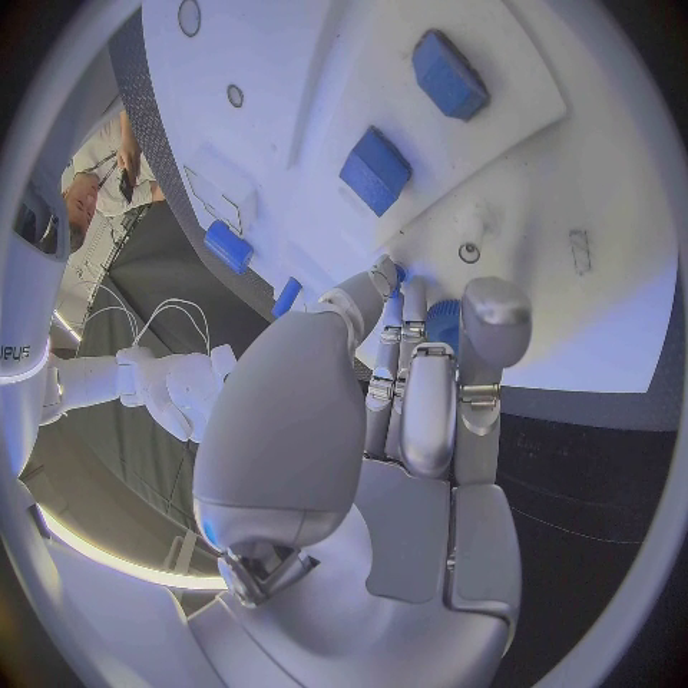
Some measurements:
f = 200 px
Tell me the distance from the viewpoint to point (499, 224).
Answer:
About 6.3 centimetres
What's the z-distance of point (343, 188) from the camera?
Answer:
About 9.1 centimetres
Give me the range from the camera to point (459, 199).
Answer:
About 6.7 centimetres
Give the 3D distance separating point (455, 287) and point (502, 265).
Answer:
About 3.4 centimetres
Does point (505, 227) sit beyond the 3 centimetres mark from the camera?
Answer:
Yes
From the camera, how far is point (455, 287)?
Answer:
About 10.9 centimetres
